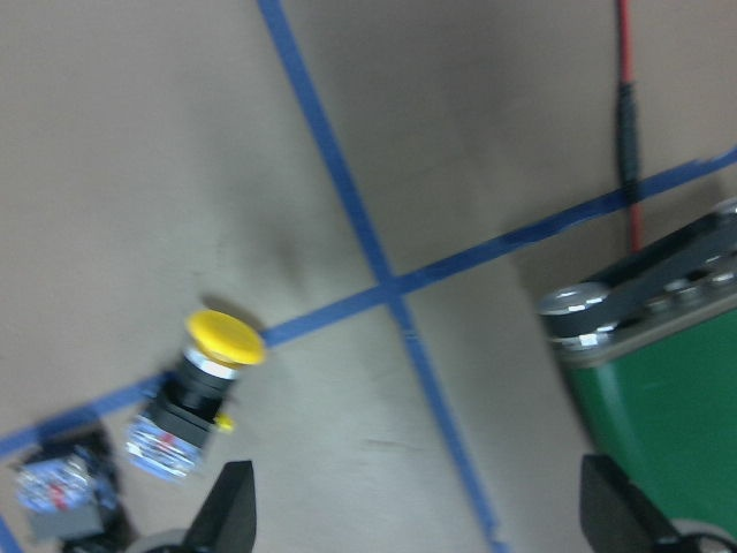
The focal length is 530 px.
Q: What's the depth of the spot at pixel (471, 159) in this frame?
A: 0.270 m
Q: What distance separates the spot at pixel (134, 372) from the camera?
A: 0.275 m
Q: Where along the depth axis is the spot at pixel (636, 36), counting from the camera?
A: 0.266 m
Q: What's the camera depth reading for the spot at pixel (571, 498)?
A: 0.305 m
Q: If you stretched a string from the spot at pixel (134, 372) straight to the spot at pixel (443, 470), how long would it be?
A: 0.174 m
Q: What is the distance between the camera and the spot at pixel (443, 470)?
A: 0.296 m
